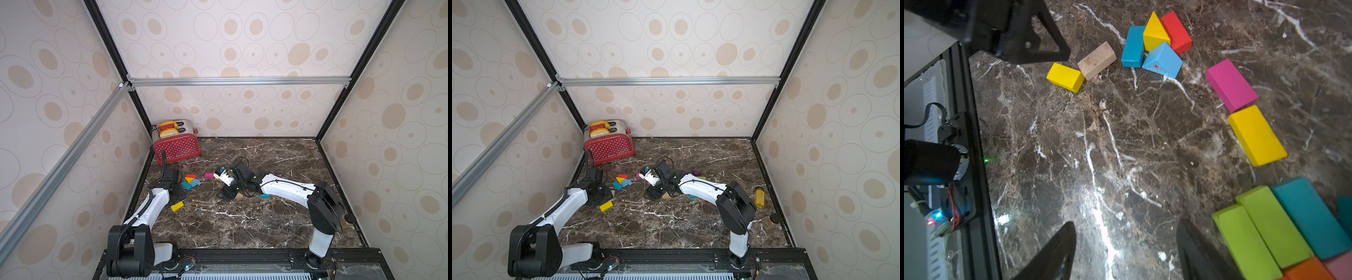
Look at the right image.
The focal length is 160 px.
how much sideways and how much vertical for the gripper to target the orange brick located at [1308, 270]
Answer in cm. right: 15.7 / down: 6.9
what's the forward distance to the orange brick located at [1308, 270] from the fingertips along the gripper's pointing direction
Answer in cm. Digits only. 1.3
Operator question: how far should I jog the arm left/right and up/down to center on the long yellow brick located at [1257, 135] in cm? right: 14.1 / up: 1.4
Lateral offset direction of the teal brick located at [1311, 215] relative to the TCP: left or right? right
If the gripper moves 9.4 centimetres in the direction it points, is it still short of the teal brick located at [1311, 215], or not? Nope
